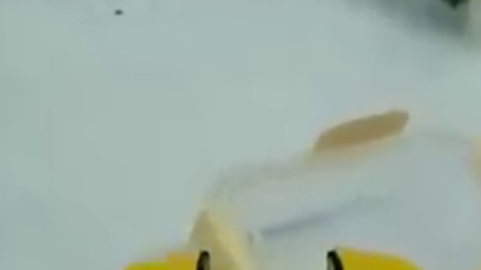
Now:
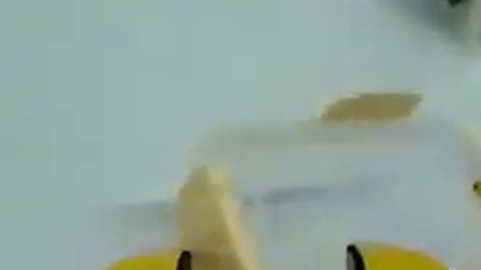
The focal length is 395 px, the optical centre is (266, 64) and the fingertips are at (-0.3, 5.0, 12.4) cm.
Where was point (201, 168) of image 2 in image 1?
[206, 210]
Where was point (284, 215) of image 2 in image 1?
[289, 243]
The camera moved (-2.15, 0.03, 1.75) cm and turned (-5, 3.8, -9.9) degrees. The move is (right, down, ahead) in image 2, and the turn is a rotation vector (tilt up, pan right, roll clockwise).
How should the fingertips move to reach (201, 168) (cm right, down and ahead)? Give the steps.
Same point in image 1: (206, 210)
Lens distortion: too large to triangulate
Depth ≈ 13.4 cm
Right of the camera = (x − centre x) × depth / focal length = (201 − 266) × 13.4 / 395 = -2.2 cm
Down from the camera = (y − centre y) × depth / focal length = (168 − 64) × 13.4 / 395 = 3.5 cm
Offset = (right, down, depth) − fingertips = (-2.2, 3.5, 13.4) − (-0.3, 5.0, 12.4) = (-1.9, -1.5, 1.0) cm
Between the fingers? maybe
